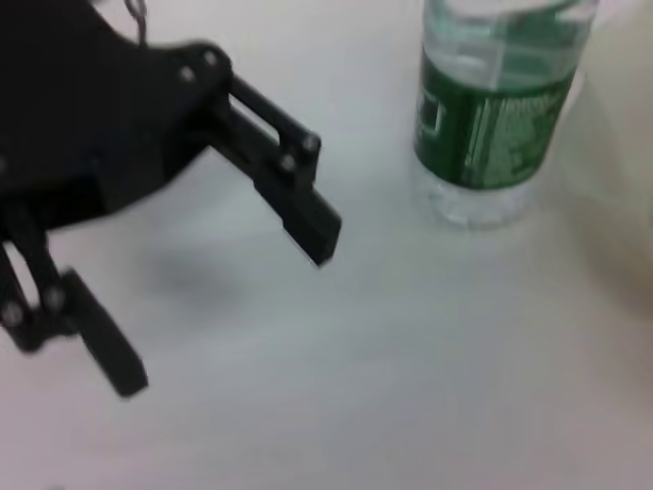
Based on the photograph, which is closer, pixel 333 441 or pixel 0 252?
pixel 0 252

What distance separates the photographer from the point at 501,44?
20.9 centimetres

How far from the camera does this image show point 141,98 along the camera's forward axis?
0.156 m

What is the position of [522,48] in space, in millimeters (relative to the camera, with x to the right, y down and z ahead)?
(64, -67, 210)

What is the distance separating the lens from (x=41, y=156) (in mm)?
143

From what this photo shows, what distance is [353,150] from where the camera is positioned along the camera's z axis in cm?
31.7

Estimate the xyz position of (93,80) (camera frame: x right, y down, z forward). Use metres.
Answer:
(-0.059, -0.041, 0.154)

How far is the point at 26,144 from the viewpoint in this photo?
143 mm

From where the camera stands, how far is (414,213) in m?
0.292

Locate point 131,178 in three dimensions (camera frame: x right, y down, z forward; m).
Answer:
(-0.051, -0.017, 0.157)

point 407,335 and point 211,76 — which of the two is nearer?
point 211,76

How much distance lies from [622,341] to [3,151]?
9.00 inches

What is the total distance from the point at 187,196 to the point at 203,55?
0.143 metres

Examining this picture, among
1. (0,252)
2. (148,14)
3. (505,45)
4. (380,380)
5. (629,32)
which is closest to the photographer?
(0,252)

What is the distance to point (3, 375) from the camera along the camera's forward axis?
25.4 centimetres

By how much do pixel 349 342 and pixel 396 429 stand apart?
1.58 inches

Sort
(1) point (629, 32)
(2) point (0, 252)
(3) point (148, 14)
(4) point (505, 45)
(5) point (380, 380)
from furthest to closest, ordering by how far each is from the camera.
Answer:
(3) point (148, 14) > (1) point (629, 32) > (5) point (380, 380) > (4) point (505, 45) > (2) point (0, 252)

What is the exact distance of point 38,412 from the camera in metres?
0.244

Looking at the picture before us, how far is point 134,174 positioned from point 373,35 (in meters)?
0.250

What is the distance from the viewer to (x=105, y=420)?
0.791ft

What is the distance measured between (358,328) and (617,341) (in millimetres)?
104

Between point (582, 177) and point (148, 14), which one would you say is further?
point (148, 14)
